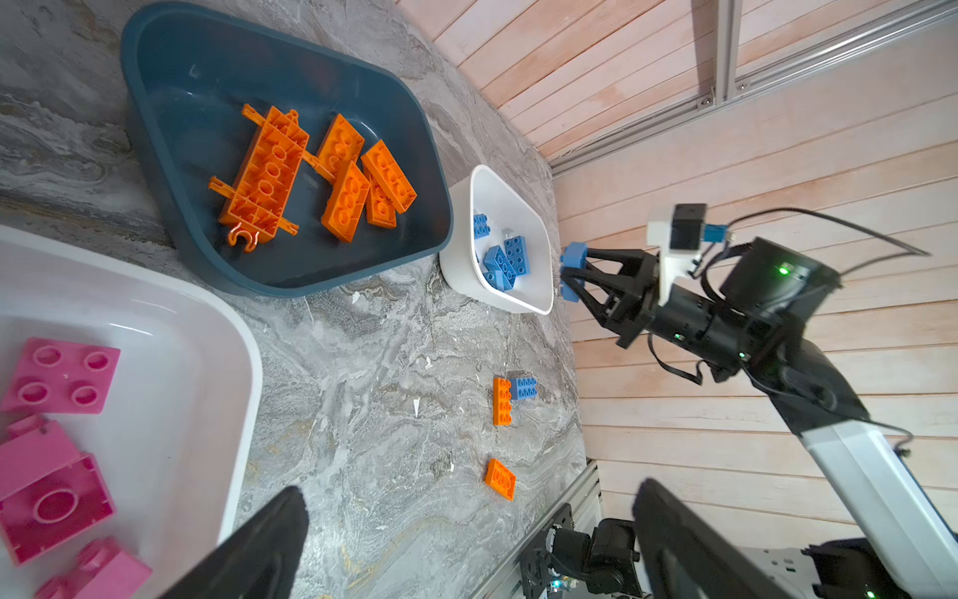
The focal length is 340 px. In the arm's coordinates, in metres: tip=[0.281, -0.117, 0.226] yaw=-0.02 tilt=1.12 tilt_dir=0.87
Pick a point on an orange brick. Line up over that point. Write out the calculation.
Orange brick: pixel (384, 169)
Where the gripper would land: (246, 468)
Error right in the image ≈ 0.094 m
Error up in the image ≈ 0.254 m
Image right, in the arm's axes = (cos(yaw), sin(yaw)) = (cos(-0.02), sin(-0.02)) = (1.000, -0.020)
Image up, in the arm's axes = (-sin(yaw), cos(yaw)) = (0.020, 1.000)
Move = error right × image right + error up × image up = 0.094 × (1.000, -0.020) + 0.254 × (0.020, 1.000) = (0.099, 0.252) m
Target = tip + move = (0.281, -0.117) + (0.099, 0.252) = (0.380, 0.135) m
Distance to move = √(0.099² + 0.252²) = 0.271 m
Lined up before the move (within 0.02 m)? 0.271 ≥ 0.02, so no
